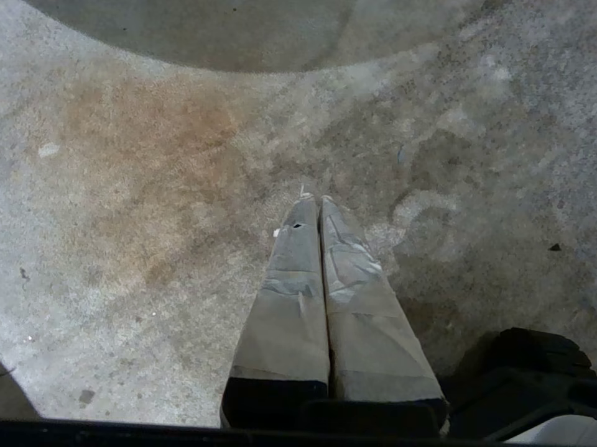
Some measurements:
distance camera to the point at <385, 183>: 53 cm
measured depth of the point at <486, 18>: 52 cm
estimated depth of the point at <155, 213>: 51 cm
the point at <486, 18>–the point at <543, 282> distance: 35 cm
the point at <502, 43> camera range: 52 cm
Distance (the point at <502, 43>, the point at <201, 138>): 40 cm
